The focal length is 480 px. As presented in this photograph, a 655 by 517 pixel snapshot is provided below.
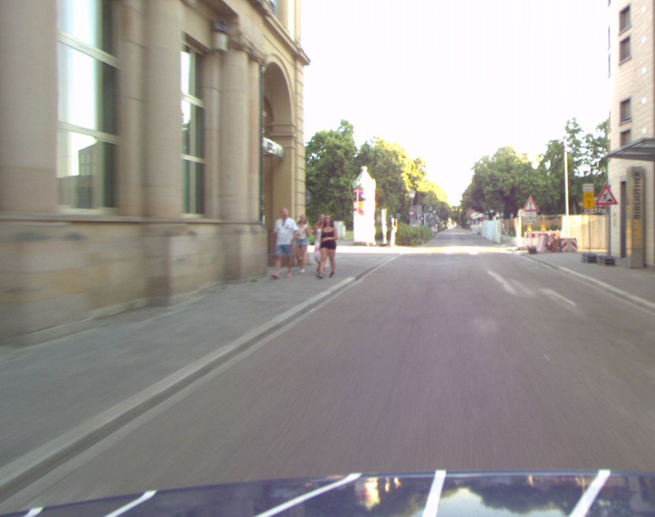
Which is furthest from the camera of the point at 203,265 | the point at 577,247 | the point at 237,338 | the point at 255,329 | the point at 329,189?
the point at 329,189

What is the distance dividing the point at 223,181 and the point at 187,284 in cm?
317

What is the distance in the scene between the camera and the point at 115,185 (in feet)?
30.0

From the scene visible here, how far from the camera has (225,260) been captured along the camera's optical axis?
12.1m

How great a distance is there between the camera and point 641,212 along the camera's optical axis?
13.6 metres

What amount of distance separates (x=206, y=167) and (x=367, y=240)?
2142 cm

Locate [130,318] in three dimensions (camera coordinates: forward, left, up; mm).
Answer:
(8986, 3027, -939)

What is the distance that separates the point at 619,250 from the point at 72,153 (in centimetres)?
1766

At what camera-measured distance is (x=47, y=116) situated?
6852 mm

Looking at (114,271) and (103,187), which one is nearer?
(114,271)

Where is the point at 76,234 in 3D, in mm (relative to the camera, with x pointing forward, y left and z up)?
(8035, 3430, 381)

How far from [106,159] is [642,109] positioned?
14.8m

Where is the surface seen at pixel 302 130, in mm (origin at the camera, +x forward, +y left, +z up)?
(16904, 655, 4391)

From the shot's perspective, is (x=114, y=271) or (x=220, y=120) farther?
(x=220, y=120)

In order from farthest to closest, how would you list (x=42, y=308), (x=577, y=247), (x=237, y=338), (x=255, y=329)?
(x=577, y=247) > (x=255, y=329) > (x=237, y=338) > (x=42, y=308)

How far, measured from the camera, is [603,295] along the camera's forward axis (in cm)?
1063

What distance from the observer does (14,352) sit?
6.52 metres

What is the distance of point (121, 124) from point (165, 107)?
743 mm

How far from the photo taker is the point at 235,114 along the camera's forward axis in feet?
39.1

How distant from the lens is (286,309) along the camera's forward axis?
9610mm

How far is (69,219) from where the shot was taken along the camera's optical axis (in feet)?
27.2

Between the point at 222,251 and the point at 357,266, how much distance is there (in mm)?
6489

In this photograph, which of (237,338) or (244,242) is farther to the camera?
(244,242)
